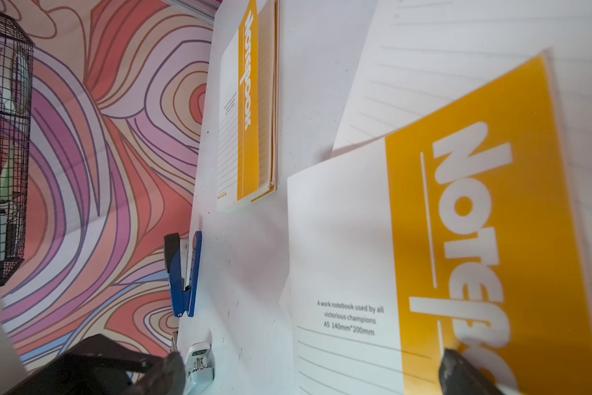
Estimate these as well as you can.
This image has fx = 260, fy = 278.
The end effector points straight at the closed notebook at <248, 102> after shifting 7.7cm left and 6.2cm up.
The approach depth from the fingertips to the closed notebook at <248, 102> is about 24.7cm.
